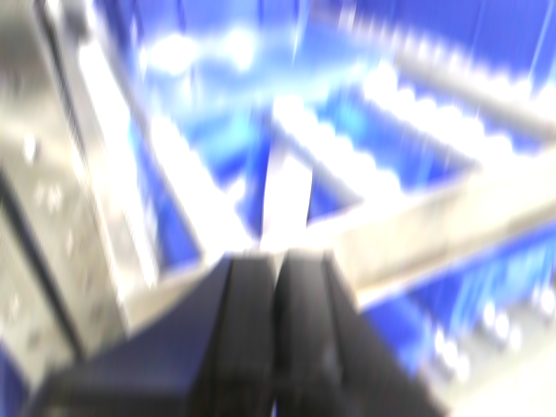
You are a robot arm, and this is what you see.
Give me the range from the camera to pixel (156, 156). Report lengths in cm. around 43.3 cm
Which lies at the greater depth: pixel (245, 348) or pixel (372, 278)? pixel (372, 278)
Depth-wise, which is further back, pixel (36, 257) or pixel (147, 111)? pixel (147, 111)
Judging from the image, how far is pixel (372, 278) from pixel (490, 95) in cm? around 28.5 cm
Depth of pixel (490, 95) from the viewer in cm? around 49.1 cm
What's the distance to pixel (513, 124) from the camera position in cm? around 46.3 cm
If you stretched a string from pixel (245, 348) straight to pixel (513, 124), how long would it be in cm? around 47.9 cm
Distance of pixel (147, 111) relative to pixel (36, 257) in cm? around 20.1 cm
